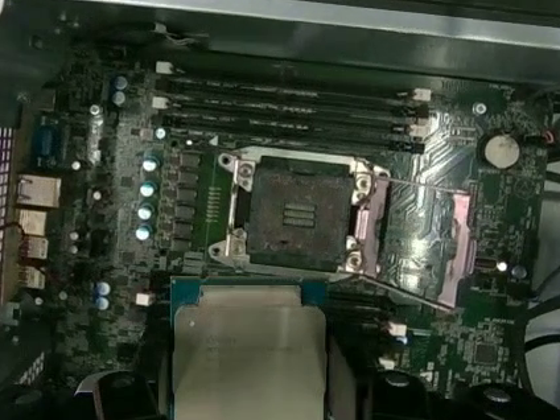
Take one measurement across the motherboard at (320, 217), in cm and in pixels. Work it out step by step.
Real size ≈ 30.4 cm
Endpoints: (21, 211), (538, 222)
Apparent size = √((538 - 21)² + (222 - 211)²) = 517 px
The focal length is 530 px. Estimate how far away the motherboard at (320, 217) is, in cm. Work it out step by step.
Distance = focal length · real size / apparent size = 530 · 30.4 / 517 = 31.2 cm
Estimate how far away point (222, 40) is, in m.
0.308
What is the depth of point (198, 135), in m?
0.318
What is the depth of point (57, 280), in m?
0.322
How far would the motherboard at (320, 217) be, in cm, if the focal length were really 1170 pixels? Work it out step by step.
Distance = focal length · real size / apparent size = 1170 · 30.4 / 517 = 68.8 cm
